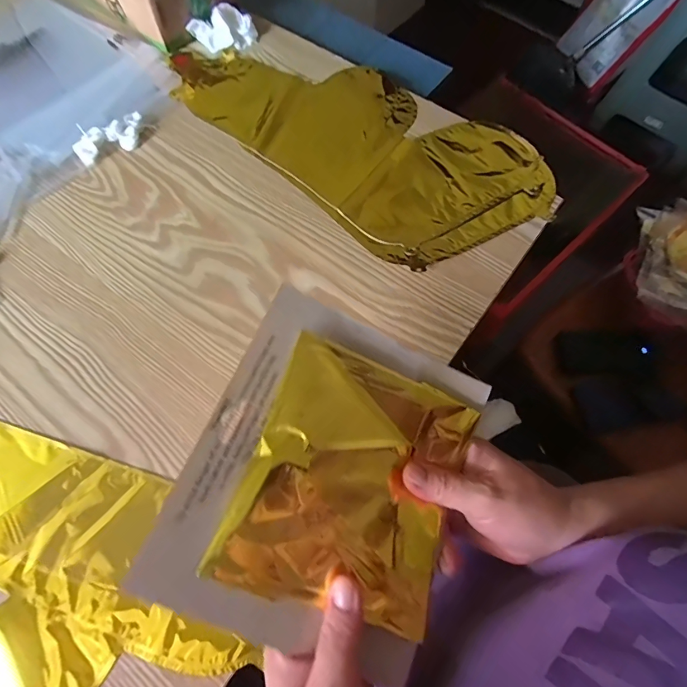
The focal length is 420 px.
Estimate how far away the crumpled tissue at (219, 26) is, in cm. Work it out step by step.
Edges: (199, 43), (250, 16)
Physical size parallel to the image plane ≈ 7.3 cm
Apparent size = sqrt((250 - 199)^2 + (43 - 16)^2) = 58 px
Depth = focal length * physical size / apparent size = 420 * 7.3 / 58 = 52.9 cm
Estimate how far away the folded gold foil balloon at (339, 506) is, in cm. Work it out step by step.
Edges: (354, 352), (266, 599)
Physical size parallel to the image plane ≈ 16.1 cm
Apparent size = sqrt((354 - 266)^2 + (599 - 352)^2) = 262 px
Depth = focal length * physical size / apparent size = 420 * 16.1 / 262 = 25.8 cm
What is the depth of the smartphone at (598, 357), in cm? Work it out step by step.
Edges: (554, 351), (655, 355)
Physical size parallel to the image plane ≈ 17.1 cm
Apparent size = sqrt((655 - 554)^2 + (355 - 351)^2) = 101 px
Depth = focal length * physical size / apparent size = 420 * 17.1 / 101 = 71.1 cm
